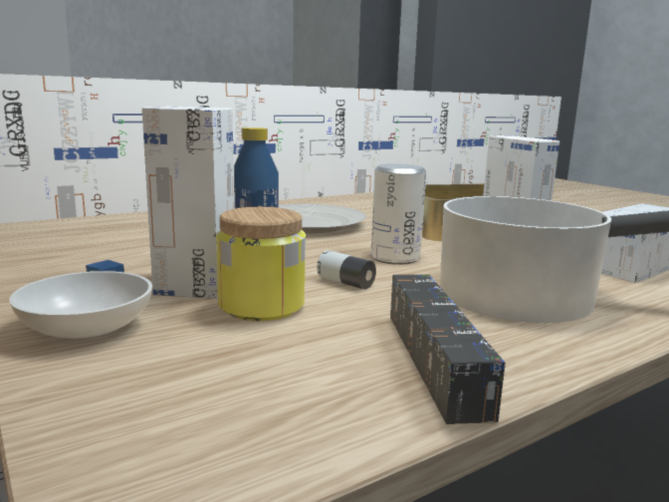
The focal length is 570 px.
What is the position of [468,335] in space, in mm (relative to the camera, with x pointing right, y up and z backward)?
(96, -60, -406)

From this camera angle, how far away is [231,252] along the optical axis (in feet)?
1.707

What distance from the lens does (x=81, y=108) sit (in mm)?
911

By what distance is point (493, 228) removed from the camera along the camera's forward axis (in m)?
0.542

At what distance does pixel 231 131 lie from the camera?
61.1 centimetres

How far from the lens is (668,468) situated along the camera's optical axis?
134.1cm

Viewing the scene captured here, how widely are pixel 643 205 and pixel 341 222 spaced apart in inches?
17.44

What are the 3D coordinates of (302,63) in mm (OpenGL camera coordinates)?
(-122, 706, -2146)

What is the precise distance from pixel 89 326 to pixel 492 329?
0.354m

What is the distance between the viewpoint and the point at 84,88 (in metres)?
0.906

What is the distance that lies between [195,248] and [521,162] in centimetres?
41.1

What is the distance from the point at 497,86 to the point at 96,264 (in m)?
1.516

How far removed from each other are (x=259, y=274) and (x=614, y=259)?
45.1cm

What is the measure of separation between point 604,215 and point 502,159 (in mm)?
180

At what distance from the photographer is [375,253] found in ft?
2.422

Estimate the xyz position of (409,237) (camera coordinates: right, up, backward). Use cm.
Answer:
(9.5, 1.7, -72.0)

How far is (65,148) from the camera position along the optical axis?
2.991ft

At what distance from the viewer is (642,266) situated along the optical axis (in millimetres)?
682
